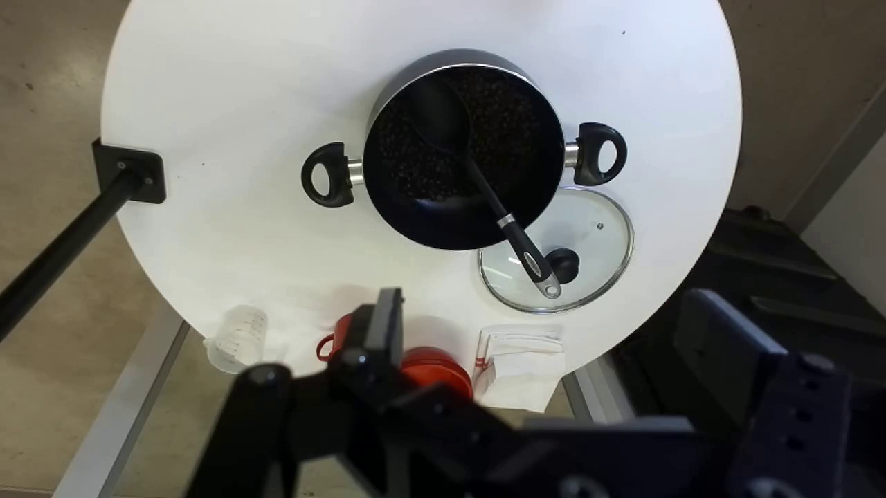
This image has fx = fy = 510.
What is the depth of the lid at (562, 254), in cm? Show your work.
Real size: about 24.2 cm
Opposite edges: (502, 302), (621, 209)
Size in pixels = sqrt((621 - 502)^2 + (302 - 209)^2) = 151 px
Depth = focal length * real size / size in pixels = 510 * 24.2 / 151 = 81.7 cm
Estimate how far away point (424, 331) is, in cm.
88.5
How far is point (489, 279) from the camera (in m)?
0.828
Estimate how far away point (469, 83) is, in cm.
63.5
